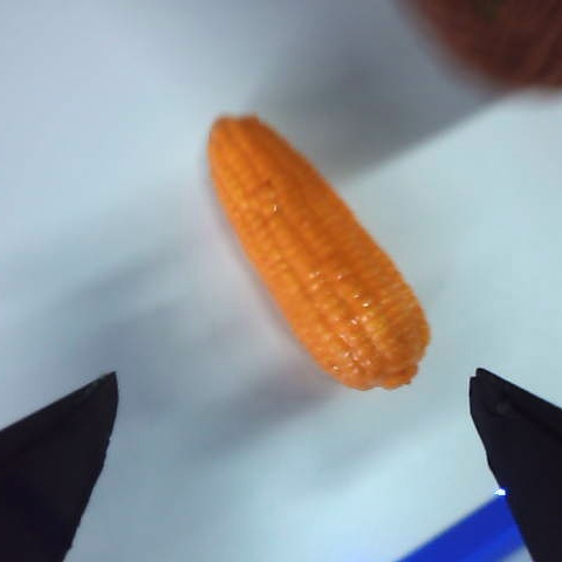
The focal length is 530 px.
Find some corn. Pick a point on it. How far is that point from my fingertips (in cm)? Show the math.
Where the fingertips would meet: pixel (295, 389), depth ~ 13.3 cm
Corn: pixel (317, 269), depth ~ 19.9 cm
Forward = object depth - fingertip depth = 19.9 - 13.3 = 6.6 cm
Right of the fingertips ~ 0.8 cm
Down from the fingertips ~ -3.1 cm
Distance = sqrt(forward**2 + right**2 + down**2) = sqrt(6.6**2 + 0.8**2 + (-3.1)**2) = 7.3 cm
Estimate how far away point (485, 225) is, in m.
0.27
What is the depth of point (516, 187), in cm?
28.0
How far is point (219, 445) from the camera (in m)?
0.24
